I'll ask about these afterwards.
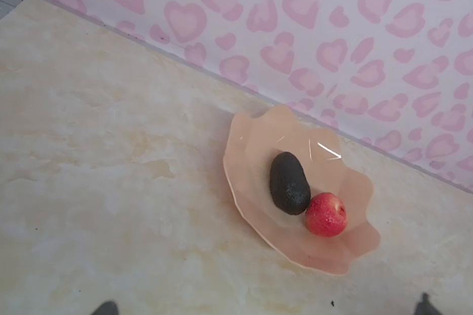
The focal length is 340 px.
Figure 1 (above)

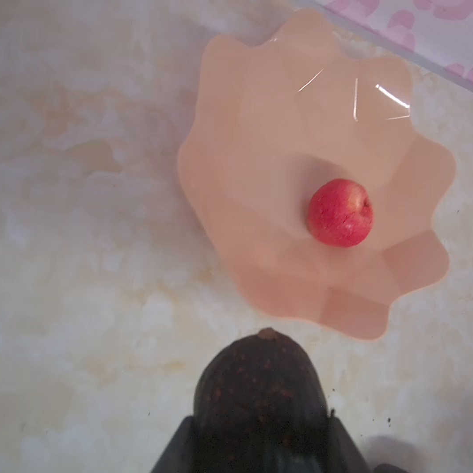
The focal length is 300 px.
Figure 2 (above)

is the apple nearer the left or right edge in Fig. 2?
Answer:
right
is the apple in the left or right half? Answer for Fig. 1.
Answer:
right
